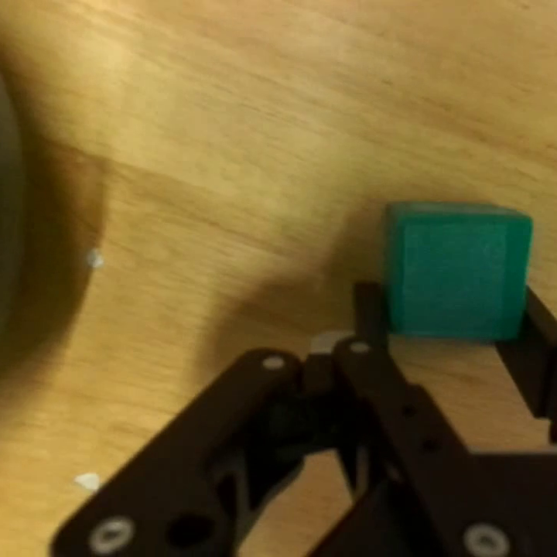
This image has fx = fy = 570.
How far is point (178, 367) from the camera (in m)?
0.174
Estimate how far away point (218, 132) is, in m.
0.157
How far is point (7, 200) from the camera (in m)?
0.111
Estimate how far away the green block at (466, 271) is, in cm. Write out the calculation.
True size ≈ 3.5 cm
Opposite edges: (386, 266), (526, 275)
Size in the image = √((526 − 386)² + (275 − 266)²) = 140 px
Distance = focal length × true size ÷ size in the image = 570 × 3.5 ÷ 140 = 14.2 cm
